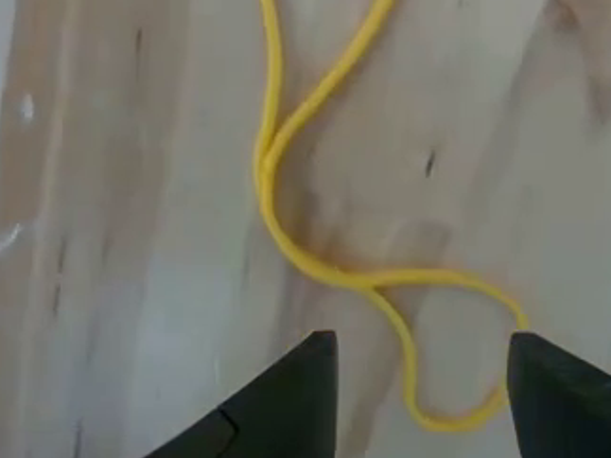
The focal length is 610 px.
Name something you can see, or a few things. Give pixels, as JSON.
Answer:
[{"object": "yellow rubber band", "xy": [269, 159]}]

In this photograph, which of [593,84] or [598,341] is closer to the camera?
[593,84]

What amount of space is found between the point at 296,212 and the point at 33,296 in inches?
2.06

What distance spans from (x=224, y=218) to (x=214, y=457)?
0.213 feet

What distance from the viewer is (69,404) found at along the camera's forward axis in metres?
0.131

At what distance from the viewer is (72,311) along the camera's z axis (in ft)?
0.407

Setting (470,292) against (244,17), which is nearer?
(244,17)

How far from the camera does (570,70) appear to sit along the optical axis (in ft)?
0.406

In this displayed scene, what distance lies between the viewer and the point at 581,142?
0.130 metres

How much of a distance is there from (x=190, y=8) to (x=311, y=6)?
0.021 m

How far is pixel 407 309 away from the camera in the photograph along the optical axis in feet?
0.451

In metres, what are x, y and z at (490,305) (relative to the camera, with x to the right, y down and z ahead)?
(0.044, 0.018, 0.141)

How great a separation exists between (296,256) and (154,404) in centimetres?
4.6

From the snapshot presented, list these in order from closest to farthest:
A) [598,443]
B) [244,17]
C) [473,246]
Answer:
[598,443], [244,17], [473,246]

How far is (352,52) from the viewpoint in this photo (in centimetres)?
11.4

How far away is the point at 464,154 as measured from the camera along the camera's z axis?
0.126 metres

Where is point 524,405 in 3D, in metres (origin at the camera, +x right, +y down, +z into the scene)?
(0.034, 0.028, 0.092)

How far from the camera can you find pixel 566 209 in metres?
0.136
